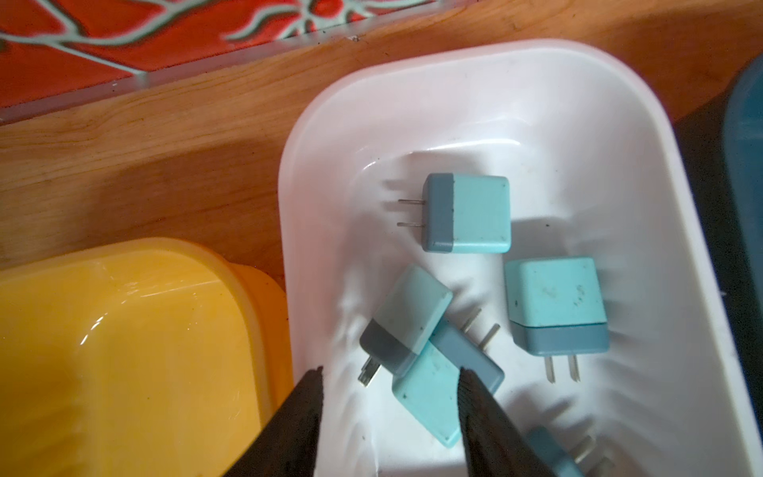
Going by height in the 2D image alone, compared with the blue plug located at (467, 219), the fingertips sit lower.
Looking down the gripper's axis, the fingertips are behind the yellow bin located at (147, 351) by 2 inches.
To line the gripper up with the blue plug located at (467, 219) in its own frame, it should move 2 inches to the right and 1 inch up.
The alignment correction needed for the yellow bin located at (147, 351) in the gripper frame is 6 inches to the left and 2 inches down.
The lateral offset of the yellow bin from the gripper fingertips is 6 inches to the left.
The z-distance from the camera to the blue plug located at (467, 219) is 6 inches.
